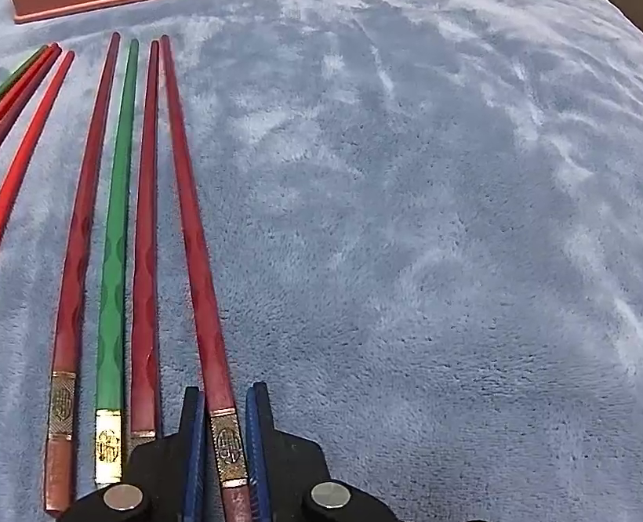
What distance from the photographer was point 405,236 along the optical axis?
15.2cm

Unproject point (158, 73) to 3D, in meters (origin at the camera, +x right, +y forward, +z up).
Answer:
(-0.074, 0.210, 0.091)

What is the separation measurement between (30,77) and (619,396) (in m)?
0.29

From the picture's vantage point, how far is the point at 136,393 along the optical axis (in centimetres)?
11.7

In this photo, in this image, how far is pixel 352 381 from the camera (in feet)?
0.40

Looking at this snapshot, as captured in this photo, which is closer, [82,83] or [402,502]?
[402,502]

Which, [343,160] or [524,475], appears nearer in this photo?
[524,475]

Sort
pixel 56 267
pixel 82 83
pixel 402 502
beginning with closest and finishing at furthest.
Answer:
pixel 402 502 < pixel 56 267 < pixel 82 83

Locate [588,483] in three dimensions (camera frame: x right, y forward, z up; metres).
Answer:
(0.074, 0.106, -0.056)

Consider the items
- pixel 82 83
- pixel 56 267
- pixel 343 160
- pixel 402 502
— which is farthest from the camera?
pixel 82 83

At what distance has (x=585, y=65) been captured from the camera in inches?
8.96

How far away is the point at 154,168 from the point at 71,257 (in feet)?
0.15

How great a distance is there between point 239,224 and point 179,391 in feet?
0.19

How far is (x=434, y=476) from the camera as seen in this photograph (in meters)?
0.11

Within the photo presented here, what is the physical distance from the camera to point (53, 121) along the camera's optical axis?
188mm

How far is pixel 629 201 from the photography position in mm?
168

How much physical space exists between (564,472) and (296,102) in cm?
16.4

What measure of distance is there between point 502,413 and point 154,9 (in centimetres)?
27.4

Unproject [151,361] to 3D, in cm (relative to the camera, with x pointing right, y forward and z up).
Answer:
(-4.5, 12.3, -2.7)

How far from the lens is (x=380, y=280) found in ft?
0.46

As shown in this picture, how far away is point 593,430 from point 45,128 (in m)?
0.23

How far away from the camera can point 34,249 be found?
146 mm
